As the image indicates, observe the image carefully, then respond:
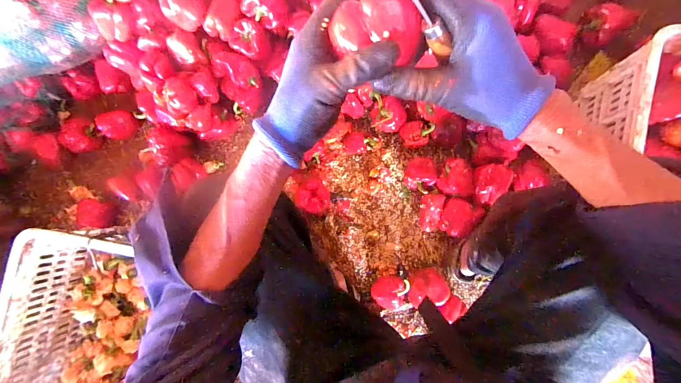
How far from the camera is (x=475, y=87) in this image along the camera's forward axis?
0.255 m

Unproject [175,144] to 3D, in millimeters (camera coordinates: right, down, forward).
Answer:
(-437, -124, 834)

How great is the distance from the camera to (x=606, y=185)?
254 millimetres

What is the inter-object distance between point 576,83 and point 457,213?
0.488 meters

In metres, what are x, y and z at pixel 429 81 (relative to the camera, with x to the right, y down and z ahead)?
(0.075, -0.092, 0.265)

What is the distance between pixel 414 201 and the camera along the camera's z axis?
0.821m

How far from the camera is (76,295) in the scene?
705 mm

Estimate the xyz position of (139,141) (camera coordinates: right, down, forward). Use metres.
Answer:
(-0.556, -0.139, 0.874)

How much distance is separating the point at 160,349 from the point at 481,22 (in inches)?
15.11

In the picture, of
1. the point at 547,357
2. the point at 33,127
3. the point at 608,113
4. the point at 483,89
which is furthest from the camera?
the point at 33,127

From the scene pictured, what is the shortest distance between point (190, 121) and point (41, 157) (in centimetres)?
50.1

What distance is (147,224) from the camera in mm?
309

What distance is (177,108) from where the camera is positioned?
733 millimetres

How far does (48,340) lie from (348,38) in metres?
0.864

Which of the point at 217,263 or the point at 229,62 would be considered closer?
the point at 217,263

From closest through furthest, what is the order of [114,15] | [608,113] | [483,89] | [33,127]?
[483,89] < [608,113] < [114,15] < [33,127]

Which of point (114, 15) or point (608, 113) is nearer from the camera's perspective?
point (608, 113)

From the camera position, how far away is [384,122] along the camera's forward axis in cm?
77.1

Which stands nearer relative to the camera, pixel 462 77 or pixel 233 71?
pixel 462 77

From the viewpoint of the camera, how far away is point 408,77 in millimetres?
268

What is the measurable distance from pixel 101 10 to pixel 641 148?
3.530ft

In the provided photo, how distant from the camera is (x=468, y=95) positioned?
10.24 inches

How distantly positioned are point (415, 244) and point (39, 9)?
981 millimetres
